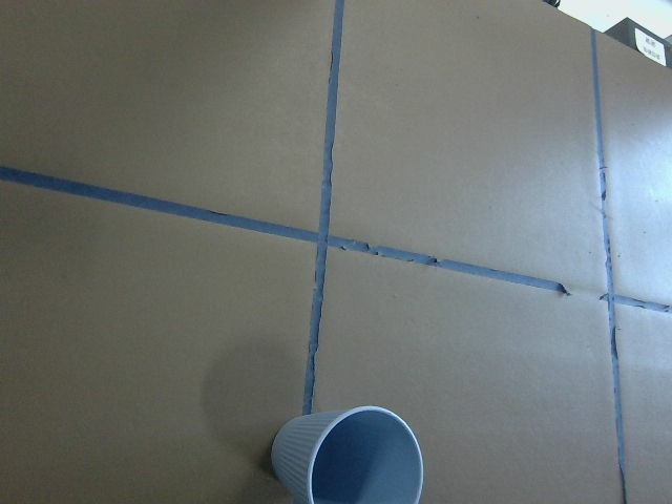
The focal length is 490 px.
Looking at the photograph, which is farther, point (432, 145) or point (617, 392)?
point (617, 392)

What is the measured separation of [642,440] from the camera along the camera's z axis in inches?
22.76

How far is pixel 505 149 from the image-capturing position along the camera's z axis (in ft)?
1.906

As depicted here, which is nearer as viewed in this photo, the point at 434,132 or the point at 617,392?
the point at 434,132

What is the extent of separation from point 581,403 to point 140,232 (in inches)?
19.49

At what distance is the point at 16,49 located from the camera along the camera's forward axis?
0.369 metres

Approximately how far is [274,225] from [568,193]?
395 millimetres

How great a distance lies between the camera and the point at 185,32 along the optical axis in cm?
43.2

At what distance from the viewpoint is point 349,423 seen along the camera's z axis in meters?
0.374

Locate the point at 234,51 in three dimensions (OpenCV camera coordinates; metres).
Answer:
(-0.094, -0.187, 0.450)

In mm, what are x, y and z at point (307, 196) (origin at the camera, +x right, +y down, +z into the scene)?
(-27, -54, 451)

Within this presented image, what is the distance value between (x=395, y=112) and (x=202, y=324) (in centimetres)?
29.7

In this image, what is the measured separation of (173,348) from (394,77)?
35.8cm

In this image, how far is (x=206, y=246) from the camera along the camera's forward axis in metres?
0.401

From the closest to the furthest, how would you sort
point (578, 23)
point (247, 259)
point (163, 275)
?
1. point (163, 275)
2. point (247, 259)
3. point (578, 23)

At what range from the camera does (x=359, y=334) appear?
1.461 feet

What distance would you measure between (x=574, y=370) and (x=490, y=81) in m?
0.355

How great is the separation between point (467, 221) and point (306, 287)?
8.15 inches

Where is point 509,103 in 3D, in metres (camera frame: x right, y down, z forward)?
(0.213, -0.186, 0.601)

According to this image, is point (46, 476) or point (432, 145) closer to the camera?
point (46, 476)

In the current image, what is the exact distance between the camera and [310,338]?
16.68 inches

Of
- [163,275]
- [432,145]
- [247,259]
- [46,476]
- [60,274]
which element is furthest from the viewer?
[432,145]

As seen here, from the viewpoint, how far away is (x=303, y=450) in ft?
1.036
